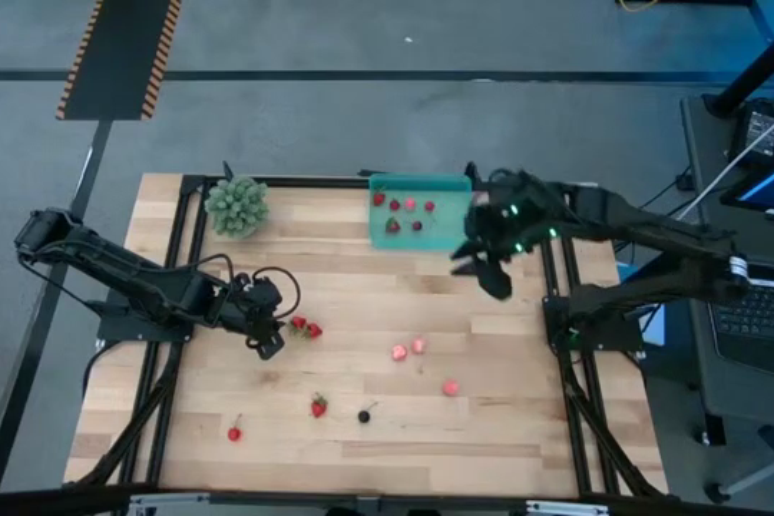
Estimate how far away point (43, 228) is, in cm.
71.3
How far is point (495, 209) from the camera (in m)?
0.823
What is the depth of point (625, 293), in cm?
84.2
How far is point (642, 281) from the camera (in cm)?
81.8
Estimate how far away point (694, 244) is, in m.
0.642
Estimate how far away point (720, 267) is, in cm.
65.7
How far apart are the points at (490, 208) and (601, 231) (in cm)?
20.3
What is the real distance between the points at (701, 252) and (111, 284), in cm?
96.0
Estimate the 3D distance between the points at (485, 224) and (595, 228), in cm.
15.7
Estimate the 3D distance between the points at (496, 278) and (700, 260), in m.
0.285
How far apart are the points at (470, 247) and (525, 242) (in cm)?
11.6
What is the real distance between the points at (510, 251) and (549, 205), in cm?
10.6
